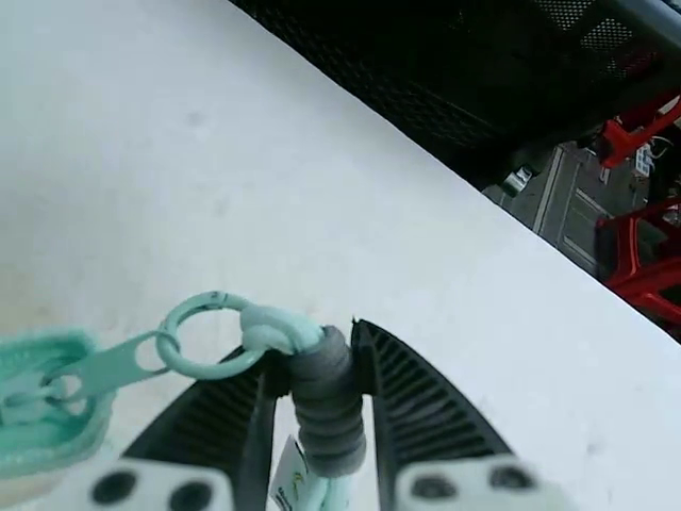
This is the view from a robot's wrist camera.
1. Can you tell me whether the spot at (529, 386) or the mint strap at (326, 410) is closer to the camera?
The mint strap at (326, 410)
2. Taking 260mm as the threshold, is the spot at (619, 475) beyond it from the camera?
Yes
3. Find the depth of the spot at (233, 36).
Approximately 391mm
4. How far is the mint strap at (326, 410) to the spot at (529, 386)?
Approximately 310mm
5. I want to know how far the spot at (533, 446) is from the spot at (553, 413).
Approximately 35mm
6. Can you tell how far the spot at (529, 372) is from the camera?
Approximately 393mm
7. How much distance separates the camera from the spot at (315, 313)?
Approximately 340mm
